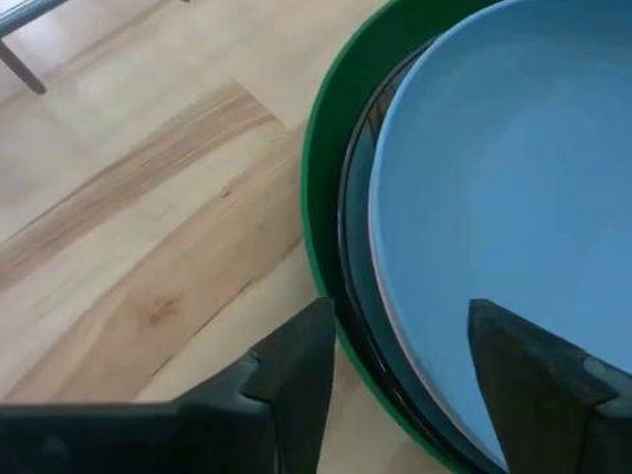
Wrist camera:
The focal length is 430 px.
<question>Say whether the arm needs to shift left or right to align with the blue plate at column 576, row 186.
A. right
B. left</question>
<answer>A. right</answer>
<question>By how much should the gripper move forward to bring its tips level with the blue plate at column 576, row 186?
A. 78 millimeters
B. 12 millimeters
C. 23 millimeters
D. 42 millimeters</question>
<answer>A. 78 millimeters</answer>
